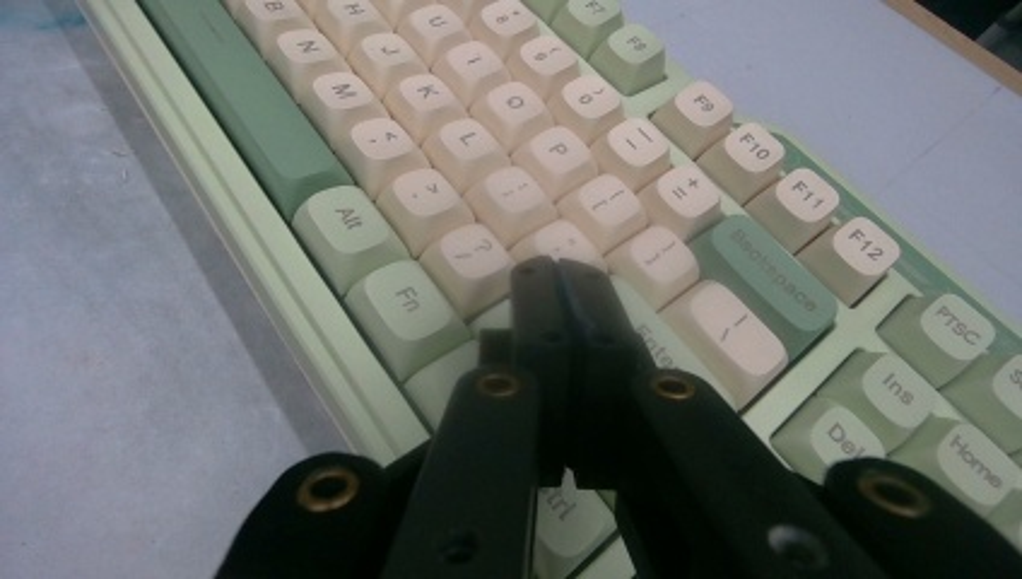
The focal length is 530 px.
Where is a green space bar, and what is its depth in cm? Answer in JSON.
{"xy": [295, 167], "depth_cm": 11.8}
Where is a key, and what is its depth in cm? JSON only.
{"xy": [934, 331], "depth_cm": 12.2}
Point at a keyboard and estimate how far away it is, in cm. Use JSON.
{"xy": [415, 143], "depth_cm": 13.4}
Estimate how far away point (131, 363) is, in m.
0.115
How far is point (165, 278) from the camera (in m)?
0.127
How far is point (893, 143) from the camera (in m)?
0.233
